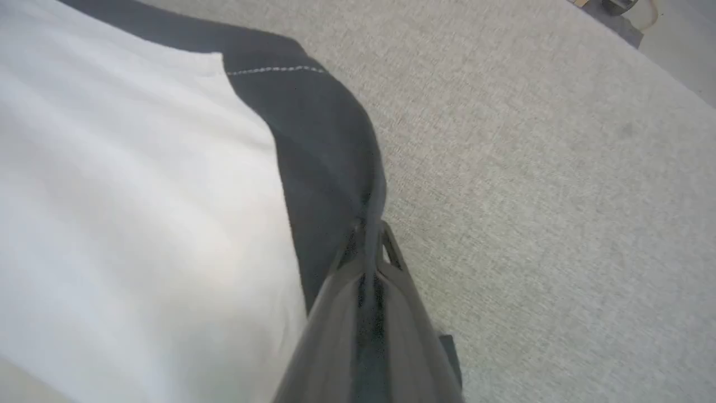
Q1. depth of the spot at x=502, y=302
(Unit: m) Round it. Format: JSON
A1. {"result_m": 0.12}

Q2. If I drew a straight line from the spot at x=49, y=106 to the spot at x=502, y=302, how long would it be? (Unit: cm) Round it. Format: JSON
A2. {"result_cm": 22}

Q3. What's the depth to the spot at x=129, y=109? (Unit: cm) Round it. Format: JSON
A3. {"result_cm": 11}

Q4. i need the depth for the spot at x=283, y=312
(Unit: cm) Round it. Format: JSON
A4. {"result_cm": 11}

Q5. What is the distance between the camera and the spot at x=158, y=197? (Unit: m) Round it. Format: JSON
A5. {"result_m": 0.11}

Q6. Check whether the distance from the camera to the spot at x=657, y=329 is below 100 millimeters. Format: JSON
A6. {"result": false}

